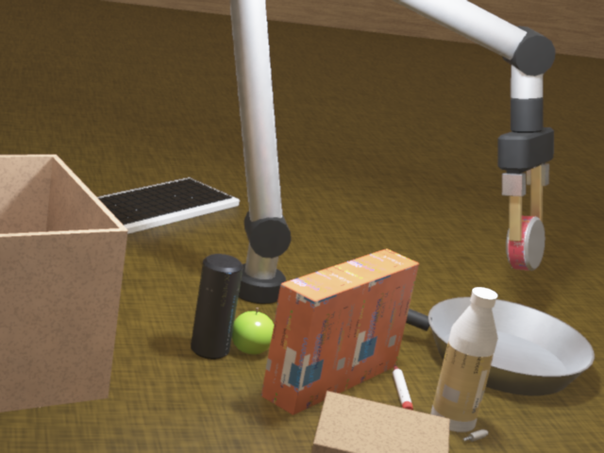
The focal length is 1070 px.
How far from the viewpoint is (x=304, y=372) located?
4.279 ft

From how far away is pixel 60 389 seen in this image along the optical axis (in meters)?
1.245

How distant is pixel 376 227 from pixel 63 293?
90.7 cm

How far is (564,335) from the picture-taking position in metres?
1.608

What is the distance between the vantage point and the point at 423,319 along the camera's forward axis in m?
1.551

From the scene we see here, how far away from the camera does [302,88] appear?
295.7 cm

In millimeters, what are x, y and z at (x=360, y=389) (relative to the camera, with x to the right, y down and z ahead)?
(77, 215, 1413)

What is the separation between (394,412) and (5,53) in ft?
6.025

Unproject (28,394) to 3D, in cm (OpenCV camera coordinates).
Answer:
(-31.6, 19.5, 122.6)

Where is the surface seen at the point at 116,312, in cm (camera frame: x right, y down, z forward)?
(-21.7, 10.1, 124.3)

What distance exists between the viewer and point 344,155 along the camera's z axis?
2416mm

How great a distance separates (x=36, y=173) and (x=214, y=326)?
1.016 ft

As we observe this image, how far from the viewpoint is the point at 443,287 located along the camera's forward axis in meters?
1.788

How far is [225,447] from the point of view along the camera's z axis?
122.8 centimetres

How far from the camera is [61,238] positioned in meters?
1.169

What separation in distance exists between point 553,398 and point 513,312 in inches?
7.95

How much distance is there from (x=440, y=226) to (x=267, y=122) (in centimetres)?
65.5
